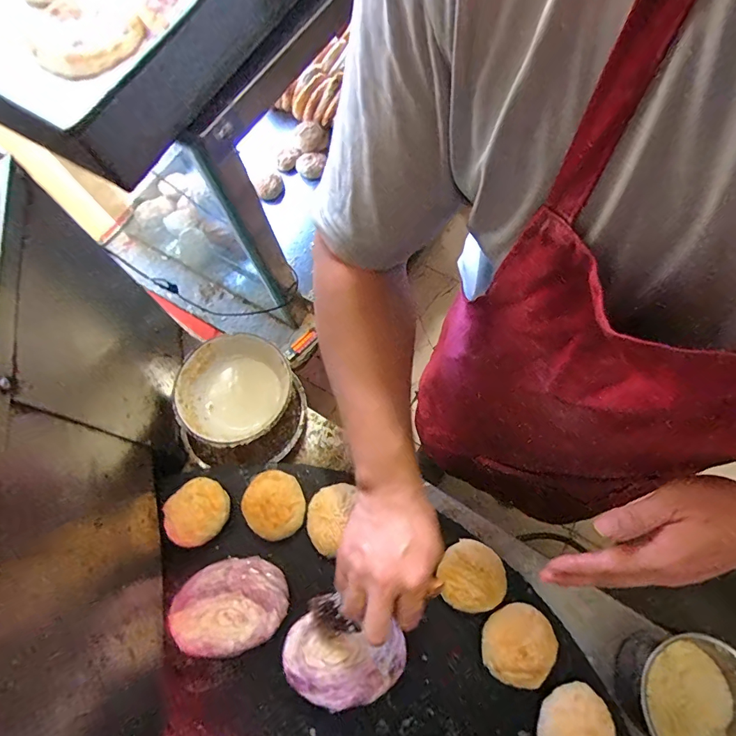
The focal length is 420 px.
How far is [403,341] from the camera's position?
390 millimetres

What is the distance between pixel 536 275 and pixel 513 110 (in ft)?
0.301

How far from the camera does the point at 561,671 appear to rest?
0.445 meters

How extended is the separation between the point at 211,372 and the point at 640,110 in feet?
1.755

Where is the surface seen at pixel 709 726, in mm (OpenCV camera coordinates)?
(366, 384, 447)

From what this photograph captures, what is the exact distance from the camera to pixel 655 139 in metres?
0.169

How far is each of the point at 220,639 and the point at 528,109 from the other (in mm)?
542

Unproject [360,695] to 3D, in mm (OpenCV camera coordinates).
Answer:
(-8, 343, 437)

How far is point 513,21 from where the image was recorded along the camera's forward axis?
0.176 m

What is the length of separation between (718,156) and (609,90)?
4.9cm

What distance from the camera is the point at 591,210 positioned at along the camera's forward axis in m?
0.201

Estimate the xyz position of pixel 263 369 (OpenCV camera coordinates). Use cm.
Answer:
(-15.5, 0.2, 62.0)

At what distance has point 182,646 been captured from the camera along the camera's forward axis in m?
0.450

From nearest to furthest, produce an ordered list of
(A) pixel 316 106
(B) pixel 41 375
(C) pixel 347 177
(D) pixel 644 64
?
(D) pixel 644 64, (C) pixel 347 177, (B) pixel 41 375, (A) pixel 316 106

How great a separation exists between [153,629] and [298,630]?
0.527 feet

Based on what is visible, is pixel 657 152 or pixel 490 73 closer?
pixel 657 152

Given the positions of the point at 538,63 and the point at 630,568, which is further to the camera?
the point at 630,568

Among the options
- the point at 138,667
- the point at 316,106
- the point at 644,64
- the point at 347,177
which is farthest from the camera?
the point at 316,106

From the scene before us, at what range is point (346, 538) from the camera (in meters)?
0.372

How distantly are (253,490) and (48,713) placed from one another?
261 mm

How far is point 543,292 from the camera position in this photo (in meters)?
0.256

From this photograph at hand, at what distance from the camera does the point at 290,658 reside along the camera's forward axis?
0.449 metres

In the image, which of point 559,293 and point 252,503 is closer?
point 559,293
